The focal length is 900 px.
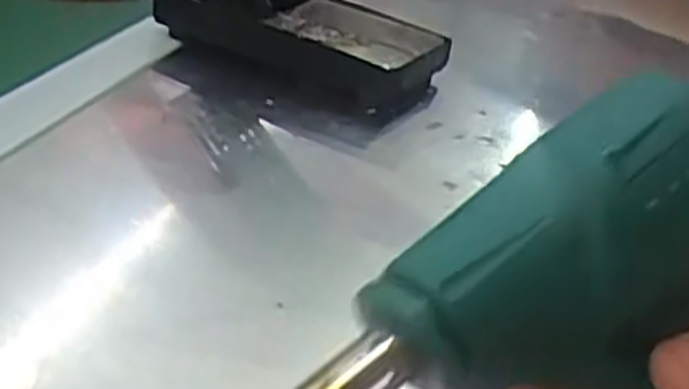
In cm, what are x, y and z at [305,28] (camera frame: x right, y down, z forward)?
(-2.4, -10.4, 55.5)

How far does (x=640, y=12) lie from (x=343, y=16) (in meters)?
0.656

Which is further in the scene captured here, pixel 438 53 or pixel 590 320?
pixel 438 53

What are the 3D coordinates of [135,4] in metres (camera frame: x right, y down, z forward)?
(-0.151, -0.138, 0.644)

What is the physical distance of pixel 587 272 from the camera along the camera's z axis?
0.177m

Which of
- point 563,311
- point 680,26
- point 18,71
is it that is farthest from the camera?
point 680,26

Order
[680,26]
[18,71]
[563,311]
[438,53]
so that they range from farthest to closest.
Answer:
[680,26] → [18,71] → [438,53] → [563,311]

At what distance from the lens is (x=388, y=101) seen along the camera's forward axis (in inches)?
19.36

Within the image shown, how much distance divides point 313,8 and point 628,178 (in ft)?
1.348

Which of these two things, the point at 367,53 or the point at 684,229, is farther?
the point at 367,53

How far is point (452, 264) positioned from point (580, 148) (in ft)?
0.123

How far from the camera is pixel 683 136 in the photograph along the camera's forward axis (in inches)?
7.24

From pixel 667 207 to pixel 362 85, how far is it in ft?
1.065

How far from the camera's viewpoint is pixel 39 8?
648 millimetres

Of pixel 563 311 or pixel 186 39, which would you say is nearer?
pixel 563 311

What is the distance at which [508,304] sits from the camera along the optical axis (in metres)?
0.173

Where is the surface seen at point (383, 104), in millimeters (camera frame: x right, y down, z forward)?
(21, -49, 491)

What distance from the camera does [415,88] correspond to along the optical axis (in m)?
0.523

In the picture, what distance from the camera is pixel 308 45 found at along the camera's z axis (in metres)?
0.503

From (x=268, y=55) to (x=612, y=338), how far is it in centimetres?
37.0

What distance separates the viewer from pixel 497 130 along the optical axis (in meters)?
0.476

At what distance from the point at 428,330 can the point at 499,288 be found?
0.016 meters

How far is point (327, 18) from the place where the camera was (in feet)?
1.869
